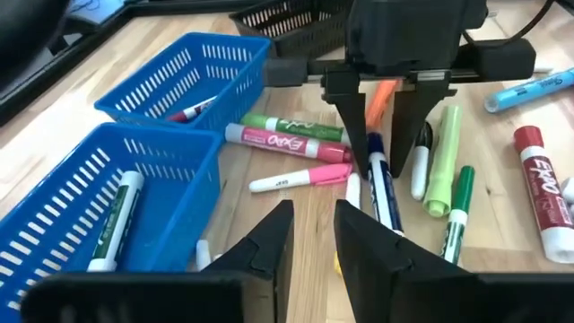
the surface at column 436, row 204 depth (from camera) - 8.2 inches
range to the surface at column 468, row 77 - 8.2 inches
the surface at column 75, row 100 camera depth - 14.9 inches
measured depth of the surface at column 282, row 259 - 2.6 inches
closer to camera (the surface at column 535, row 237 vs the surface at column 328, row 19) - The surface at column 535, row 237
the surface at column 484, row 96 depth (from camera) - 11.9 inches
the surface at column 436, row 204 / the surface at column 535, row 237 distance - 2.7 inches
range the surface at column 328, row 19 to the surface at column 484, row 96 - 7.8 inches
